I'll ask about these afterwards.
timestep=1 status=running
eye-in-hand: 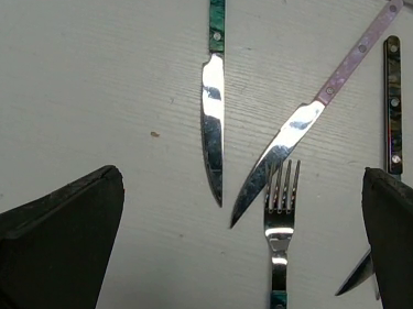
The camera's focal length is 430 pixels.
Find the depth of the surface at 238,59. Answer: Estimated at 344 millimetres.
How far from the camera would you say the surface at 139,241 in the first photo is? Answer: Approximately 334 millimetres.
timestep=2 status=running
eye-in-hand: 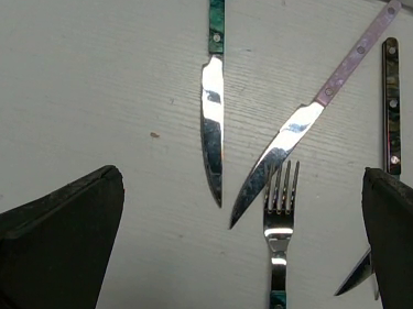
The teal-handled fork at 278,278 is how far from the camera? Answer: Maybe 328 millimetres.
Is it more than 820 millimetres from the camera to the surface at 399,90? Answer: Nope
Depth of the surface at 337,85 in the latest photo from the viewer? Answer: The surface at 337,85 in the latest photo sits about 344 millimetres away.
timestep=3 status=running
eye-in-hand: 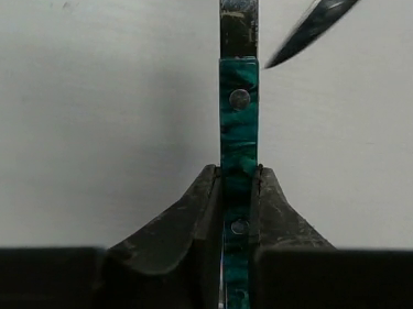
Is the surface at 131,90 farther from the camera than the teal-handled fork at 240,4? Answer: Yep
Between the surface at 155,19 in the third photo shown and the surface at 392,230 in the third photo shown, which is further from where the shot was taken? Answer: Probably the surface at 392,230 in the third photo shown.
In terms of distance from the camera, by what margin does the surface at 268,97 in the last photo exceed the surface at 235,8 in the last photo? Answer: It's 89 millimetres farther away.
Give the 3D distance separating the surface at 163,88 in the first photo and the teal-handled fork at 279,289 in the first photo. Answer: 177 millimetres or so.
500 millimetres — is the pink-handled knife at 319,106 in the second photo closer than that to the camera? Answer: Yep
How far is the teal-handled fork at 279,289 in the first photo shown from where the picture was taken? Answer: About 325 millimetres.
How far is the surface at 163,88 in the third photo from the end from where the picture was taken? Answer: It's roughly 342 millimetres from the lens.
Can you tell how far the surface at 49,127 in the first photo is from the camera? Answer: The surface at 49,127 in the first photo sits about 340 millimetres away.
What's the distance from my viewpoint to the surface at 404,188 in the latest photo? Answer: It's 237 millimetres away.
